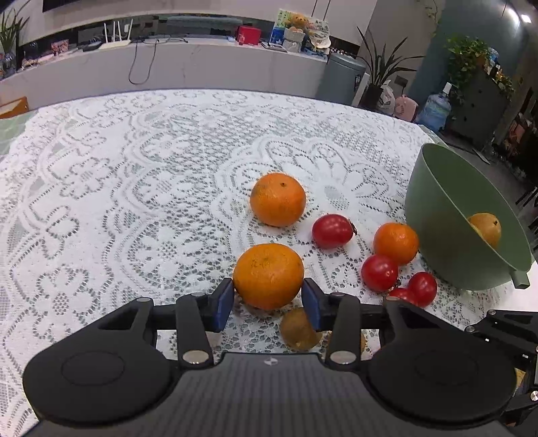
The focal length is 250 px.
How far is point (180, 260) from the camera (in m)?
0.179
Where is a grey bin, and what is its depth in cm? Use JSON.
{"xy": [344, 72], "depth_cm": 130.5}
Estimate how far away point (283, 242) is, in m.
0.213
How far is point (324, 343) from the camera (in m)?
0.157
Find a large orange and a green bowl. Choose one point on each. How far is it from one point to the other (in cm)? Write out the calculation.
Large orange: pixel (269, 272), depth ≈ 13.7 cm
Green bowl: pixel (460, 251), depth ≈ 17.6 cm
Offset across the image ≈ 17.0 cm
Depth offset = 17.6 - 13.7 = 3.9 cm
Total distance = sqrt(offset across the image^2 + depth offset^2) = sqrt(17.0^2 + 3.9^2) = 17.4 cm
